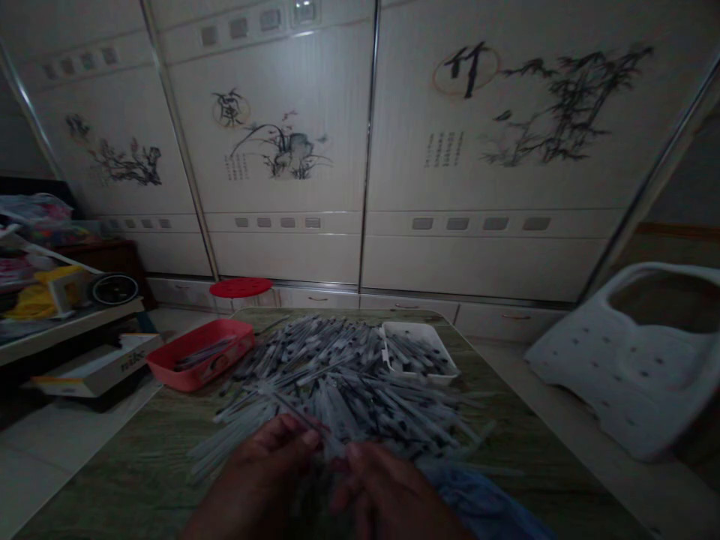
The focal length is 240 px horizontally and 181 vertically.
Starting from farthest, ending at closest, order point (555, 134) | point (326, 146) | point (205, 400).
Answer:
point (326, 146) > point (555, 134) > point (205, 400)

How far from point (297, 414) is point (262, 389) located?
0.218 m

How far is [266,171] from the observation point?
119.8 cm

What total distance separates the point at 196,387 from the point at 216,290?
0.844m

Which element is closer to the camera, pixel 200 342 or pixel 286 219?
pixel 200 342

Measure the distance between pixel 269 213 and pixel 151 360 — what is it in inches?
43.74

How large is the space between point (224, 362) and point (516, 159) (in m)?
1.316

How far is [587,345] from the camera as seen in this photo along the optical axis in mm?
1130

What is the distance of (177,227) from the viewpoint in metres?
1.437

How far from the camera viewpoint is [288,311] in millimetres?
748

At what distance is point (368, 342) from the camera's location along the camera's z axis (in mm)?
555

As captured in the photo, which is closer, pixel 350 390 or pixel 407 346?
pixel 350 390

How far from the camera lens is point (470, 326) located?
54.91 inches

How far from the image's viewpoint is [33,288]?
2.677 feet

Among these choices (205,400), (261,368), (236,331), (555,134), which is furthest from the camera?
(555,134)

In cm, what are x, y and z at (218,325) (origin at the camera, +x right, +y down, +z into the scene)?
(-36.7, 19.1, 55.9)

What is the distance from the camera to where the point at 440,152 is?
1.056m

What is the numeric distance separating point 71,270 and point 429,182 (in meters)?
1.672

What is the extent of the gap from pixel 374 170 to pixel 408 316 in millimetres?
856

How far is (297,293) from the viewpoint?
1.459 m

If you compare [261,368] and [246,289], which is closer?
[261,368]

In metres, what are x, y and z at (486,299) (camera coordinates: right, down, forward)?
(0.633, 0.201, 1.353)

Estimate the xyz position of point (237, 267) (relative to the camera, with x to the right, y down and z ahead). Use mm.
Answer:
(-833, -27, 1506)
